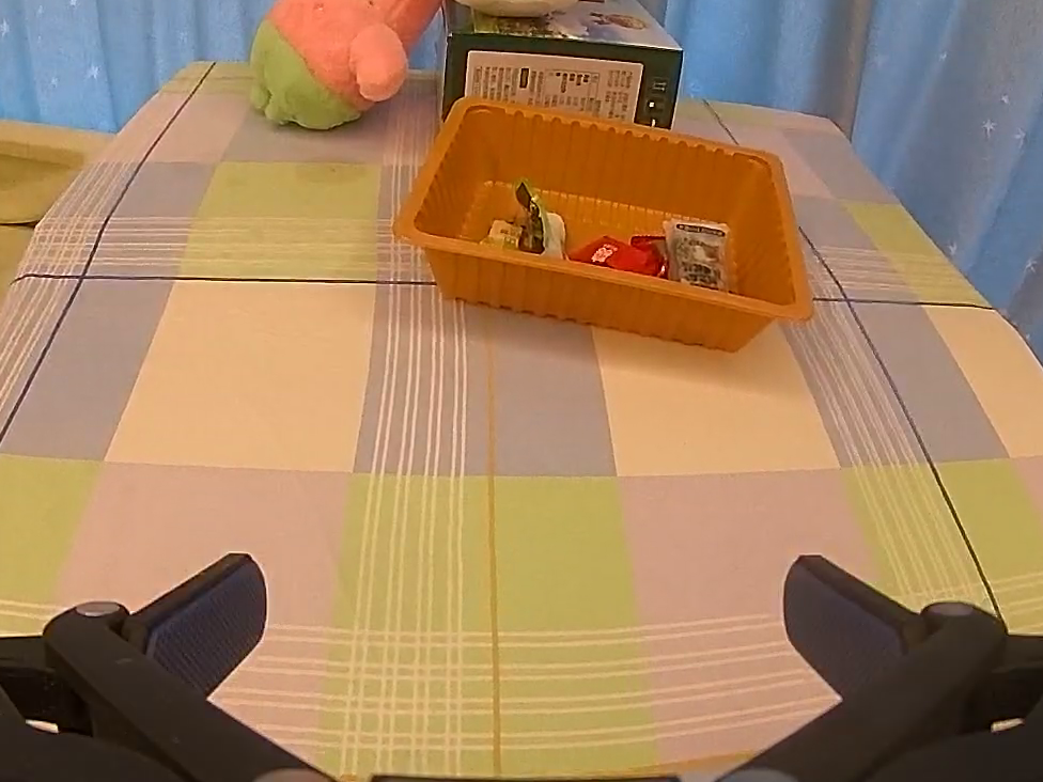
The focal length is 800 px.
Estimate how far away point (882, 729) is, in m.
0.067
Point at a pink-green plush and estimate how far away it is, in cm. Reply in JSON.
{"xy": [330, 46], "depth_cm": 66.5}
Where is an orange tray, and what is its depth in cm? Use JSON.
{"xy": [609, 176], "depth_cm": 64.9}
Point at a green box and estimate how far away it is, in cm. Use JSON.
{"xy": [609, 61], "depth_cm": 64.6}
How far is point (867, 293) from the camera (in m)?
0.624
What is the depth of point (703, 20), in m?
0.956
